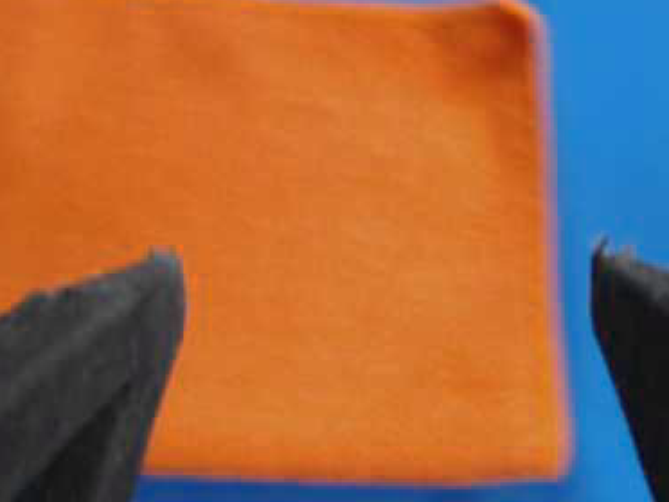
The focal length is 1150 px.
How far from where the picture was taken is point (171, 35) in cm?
33.9

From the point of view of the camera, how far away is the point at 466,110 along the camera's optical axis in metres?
0.34

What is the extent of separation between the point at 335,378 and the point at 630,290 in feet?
0.57

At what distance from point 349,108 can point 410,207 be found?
3.6 centimetres

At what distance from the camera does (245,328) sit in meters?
0.30

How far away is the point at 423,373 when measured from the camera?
30.6cm

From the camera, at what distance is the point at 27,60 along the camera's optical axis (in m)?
0.33

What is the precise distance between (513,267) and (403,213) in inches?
1.36

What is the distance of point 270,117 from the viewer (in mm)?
332

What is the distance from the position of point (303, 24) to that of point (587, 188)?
99 millimetres

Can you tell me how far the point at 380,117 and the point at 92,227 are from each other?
0.09m

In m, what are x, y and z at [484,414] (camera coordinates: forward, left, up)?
(0.304, -0.040, -0.043)

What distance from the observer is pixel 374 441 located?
0.29m

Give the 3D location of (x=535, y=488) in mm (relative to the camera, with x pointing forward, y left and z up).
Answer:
(307, -54, -64)

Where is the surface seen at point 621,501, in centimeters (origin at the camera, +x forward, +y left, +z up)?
(30.9, -7.7, -6.7)

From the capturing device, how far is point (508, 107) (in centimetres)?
34.2

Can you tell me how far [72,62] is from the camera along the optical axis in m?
0.33

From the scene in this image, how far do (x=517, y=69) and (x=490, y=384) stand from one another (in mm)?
100
